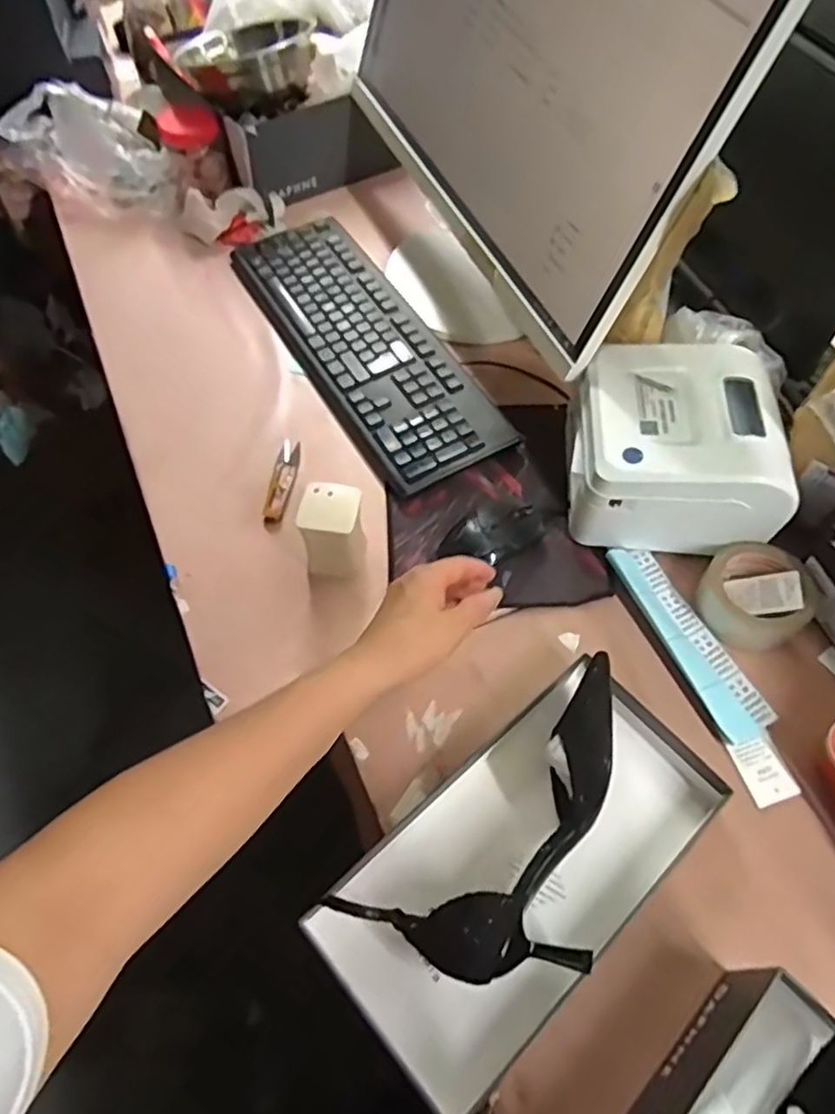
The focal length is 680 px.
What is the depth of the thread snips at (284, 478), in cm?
70.2
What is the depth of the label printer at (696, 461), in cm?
66.9
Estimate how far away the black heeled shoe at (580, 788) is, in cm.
50.0
